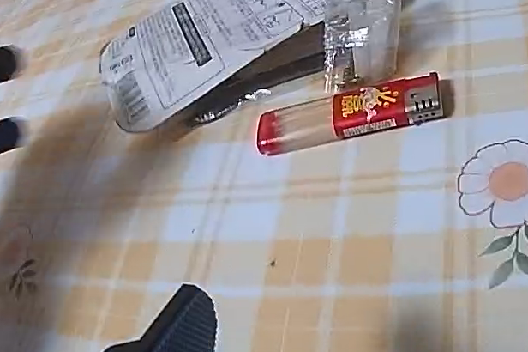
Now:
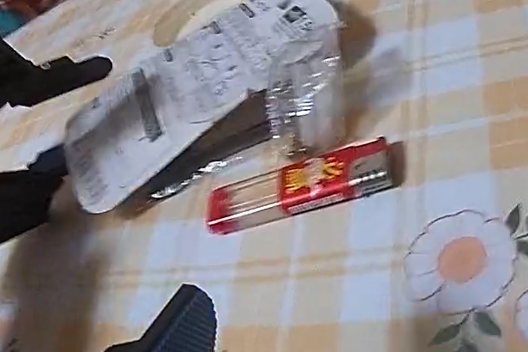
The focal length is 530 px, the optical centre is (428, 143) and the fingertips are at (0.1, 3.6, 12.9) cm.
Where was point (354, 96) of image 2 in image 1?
[400, 39]
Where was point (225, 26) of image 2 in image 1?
out of view
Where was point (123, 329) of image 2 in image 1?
[162, 244]
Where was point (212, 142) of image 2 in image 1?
[257, 72]
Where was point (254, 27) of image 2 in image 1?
out of view
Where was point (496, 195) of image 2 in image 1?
out of view
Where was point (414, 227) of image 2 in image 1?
[464, 152]
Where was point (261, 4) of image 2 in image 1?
out of view
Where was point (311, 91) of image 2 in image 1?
[367, 26]
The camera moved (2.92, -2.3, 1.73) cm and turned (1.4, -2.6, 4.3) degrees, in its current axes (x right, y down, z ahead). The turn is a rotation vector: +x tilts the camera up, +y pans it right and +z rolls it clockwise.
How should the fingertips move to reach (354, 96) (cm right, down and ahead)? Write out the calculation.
Same point in image 1: (400, 39)
Lens distortion: small
With the camera's turn undone = (400, 39) rotated by (-1.4, 2.6, -4.3) degrees = (417, 54)
Shift in x = 417 − 354 = 63 px
Pixels from centre = 417 − 428 = -11 px
Depth = (focal length × move right − pixels from centre × move ahead) / shift = (530 × 2.92 − (-11) × 1.73) / 63 = (1547.6 − (-19.03)) / 63 = 1566.63 / 63 = 24.9 cm
Right of the camera = (x − centre x) × depth / focal length = (354 − 428) × 24.9 / 530 = -3.5 cm
Down from the camera = (y − centre y) × depth / focal length = (96 − 143) × 24.9 / 530 = -2.2 cm
From the fingertips = (right, down, depth) − fingertips = (-3.5, -2.2, 24.9) − (0.1, 3.6, 12.9) = (-3.6, -5.8, 12.0) cm
Would closing now pinch that exact spot? no
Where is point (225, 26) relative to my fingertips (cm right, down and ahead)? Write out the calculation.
Same point in image 1: out of view, so can't triangulate
Estimated depth ≈ 29.3 cm
Right of the camera ≈ -12.1 cm
Down from the camera ≈ -7.0 cm
From the fingertips = (right, down, depth) − fingertips = (-12.1, -7.0, 29.3) − (0.1, 3.6, 12.9) = (-12.2, -10.6, 16.4) cm
Would closing now pinch that exact spot? no
